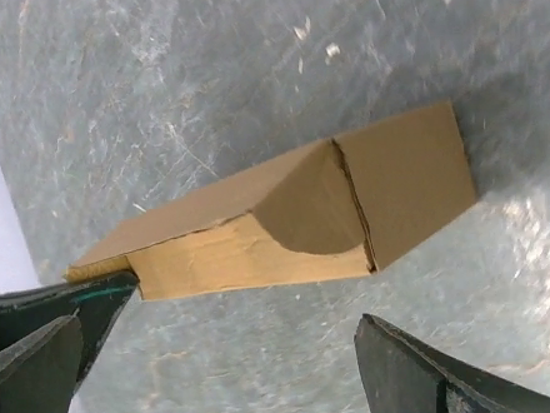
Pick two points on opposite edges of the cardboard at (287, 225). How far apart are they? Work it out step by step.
Actual size ≈ 18.8 cm
Edges: (137, 273), (468, 168)
Size in pixels = sqrt((468 - 137)^2 + (273 - 168)^2) = 347 px
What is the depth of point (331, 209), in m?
0.169
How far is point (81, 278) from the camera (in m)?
0.293
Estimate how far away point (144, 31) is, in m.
0.385
